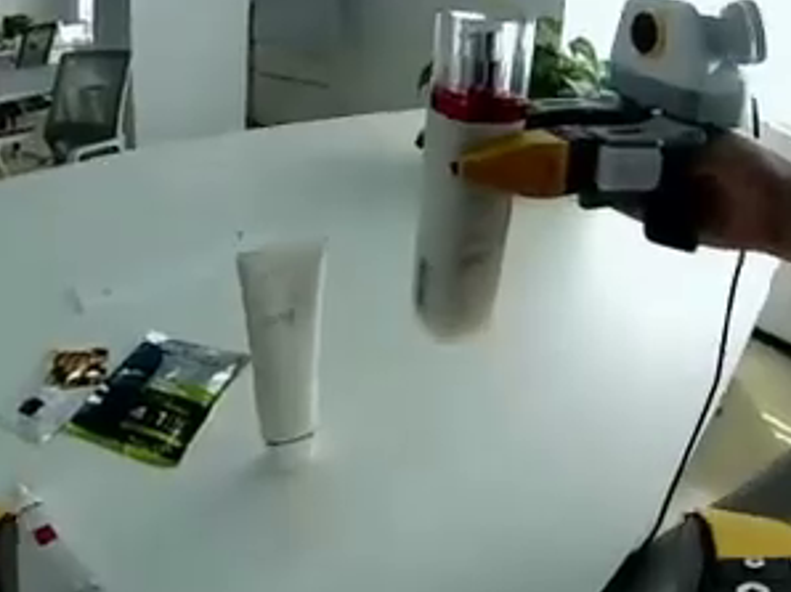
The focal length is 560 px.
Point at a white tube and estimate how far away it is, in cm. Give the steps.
Pixel: (282, 335)
Endpoints: (248, 343), (319, 343)
Apparent span = 319 - 248 = 71 px
Real span ≈ 4.8 cm
Distance from the camera = focal length · real span / apparent span = 560 · 4.8 / 71 = 37.9 cm
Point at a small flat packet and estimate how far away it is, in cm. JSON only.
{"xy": [59, 388], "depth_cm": 46.6}
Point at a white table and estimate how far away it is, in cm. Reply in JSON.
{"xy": [558, 481], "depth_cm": 41.0}
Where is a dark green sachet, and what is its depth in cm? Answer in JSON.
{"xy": [152, 396], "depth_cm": 47.2}
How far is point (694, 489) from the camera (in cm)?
131.9
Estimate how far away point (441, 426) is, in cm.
46.9
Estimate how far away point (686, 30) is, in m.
0.224
